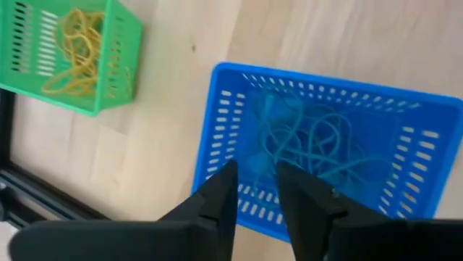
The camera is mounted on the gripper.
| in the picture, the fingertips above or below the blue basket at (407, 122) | below |
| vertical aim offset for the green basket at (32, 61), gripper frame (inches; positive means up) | +1.6 |
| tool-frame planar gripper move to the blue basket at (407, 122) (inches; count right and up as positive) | +4.6, +0.2 |
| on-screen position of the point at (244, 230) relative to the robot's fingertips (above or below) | below |
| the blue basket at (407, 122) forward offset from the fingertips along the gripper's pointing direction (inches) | 2.5 |
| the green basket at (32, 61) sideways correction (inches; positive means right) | -9.8 |
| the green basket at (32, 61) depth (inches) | 10.8 |
